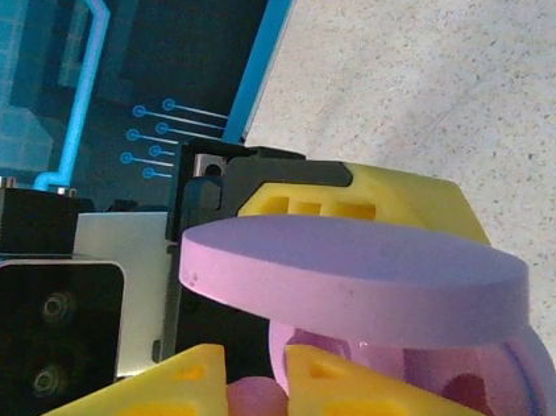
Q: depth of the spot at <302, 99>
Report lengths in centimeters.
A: Maybe 60.5 cm.
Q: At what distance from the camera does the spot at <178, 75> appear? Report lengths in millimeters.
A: It's roughly 714 mm from the lens.
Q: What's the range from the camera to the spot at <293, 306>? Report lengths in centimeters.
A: 7.8 cm.
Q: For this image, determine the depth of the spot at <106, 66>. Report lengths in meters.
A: Estimated at 0.663 m.
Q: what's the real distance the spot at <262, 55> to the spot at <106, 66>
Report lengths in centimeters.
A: I get 21.4 cm.
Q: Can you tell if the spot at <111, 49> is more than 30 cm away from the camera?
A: yep
